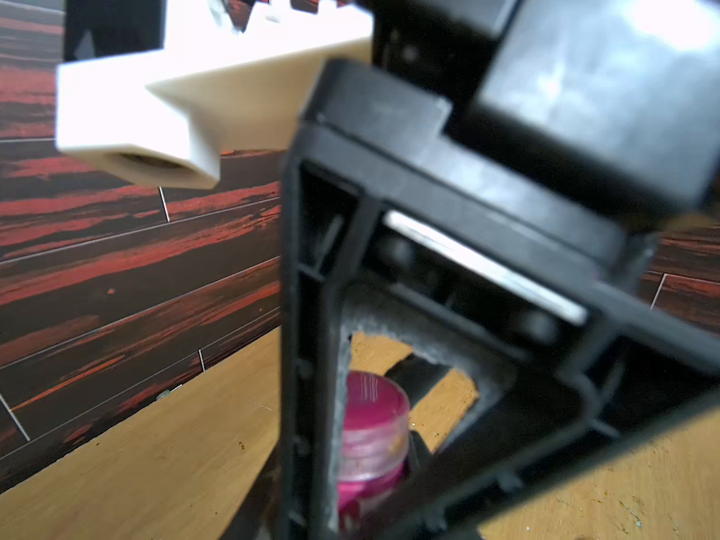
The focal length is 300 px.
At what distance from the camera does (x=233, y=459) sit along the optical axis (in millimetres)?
382

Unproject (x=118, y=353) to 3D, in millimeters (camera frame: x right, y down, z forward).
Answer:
(-346, 112, 412)

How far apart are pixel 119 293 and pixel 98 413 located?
17.0 centimetres

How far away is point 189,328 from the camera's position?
19.24 inches

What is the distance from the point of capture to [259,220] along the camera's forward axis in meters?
0.548

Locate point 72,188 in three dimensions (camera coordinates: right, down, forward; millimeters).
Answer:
(-331, -88, 329)

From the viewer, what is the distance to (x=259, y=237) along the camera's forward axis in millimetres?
557

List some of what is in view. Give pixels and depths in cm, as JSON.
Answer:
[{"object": "small pink paint jar", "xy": [367, 487], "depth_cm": 7.0}]

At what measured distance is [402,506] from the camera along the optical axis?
0.062m

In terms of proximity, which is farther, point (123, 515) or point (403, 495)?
point (123, 515)

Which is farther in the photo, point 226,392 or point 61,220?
point 226,392

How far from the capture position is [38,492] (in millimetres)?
339

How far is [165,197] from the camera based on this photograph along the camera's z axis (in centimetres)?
41.0

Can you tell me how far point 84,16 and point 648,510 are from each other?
1.834 ft

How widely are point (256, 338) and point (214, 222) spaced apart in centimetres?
24.8

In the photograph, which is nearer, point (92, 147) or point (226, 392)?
point (92, 147)

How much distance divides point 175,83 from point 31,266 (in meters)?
0.414

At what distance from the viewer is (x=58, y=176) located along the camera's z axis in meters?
0.318
